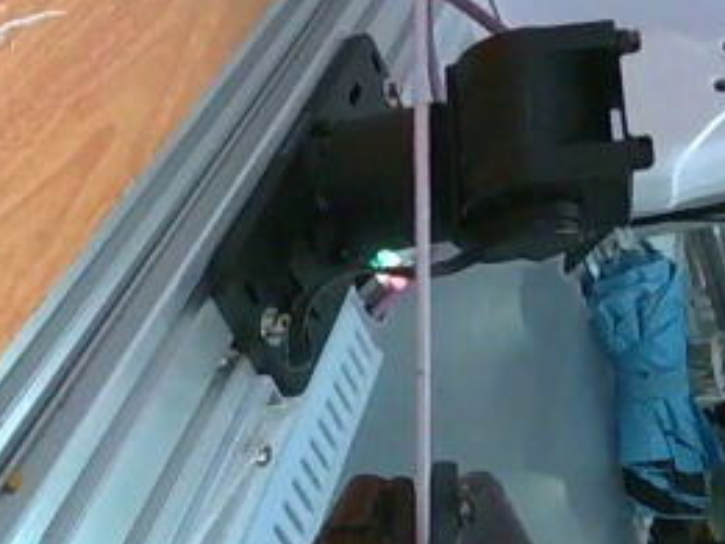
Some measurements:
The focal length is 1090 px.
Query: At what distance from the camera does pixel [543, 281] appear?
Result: Its depth is about 30.2 inches.
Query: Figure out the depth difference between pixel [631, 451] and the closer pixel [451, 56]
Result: The gap is 6.1 inches.
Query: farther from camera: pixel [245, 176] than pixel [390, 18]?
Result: no
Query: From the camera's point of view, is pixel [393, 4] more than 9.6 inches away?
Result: yes
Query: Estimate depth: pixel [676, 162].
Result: Roughly 15.8 inches.
